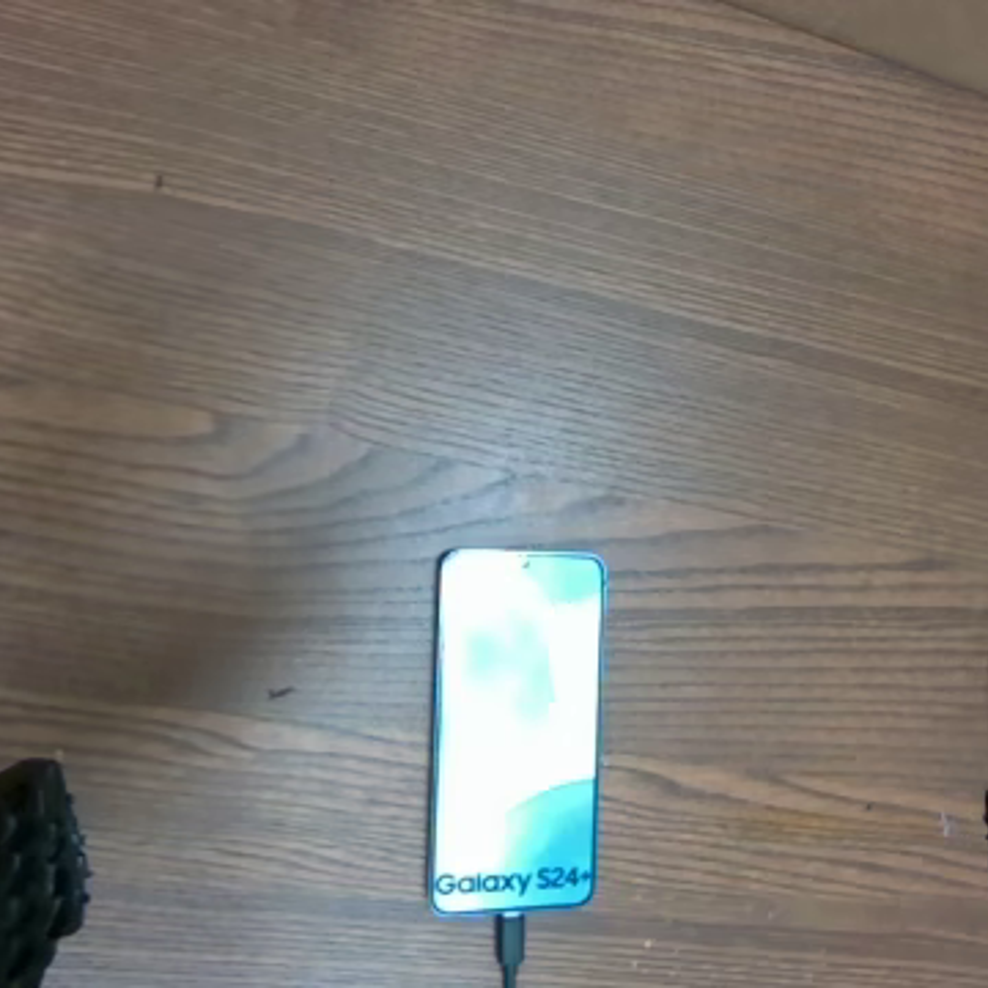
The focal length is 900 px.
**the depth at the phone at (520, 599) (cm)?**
39.2 cm

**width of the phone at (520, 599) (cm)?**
7.4 cm

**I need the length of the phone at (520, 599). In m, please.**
0.155 m

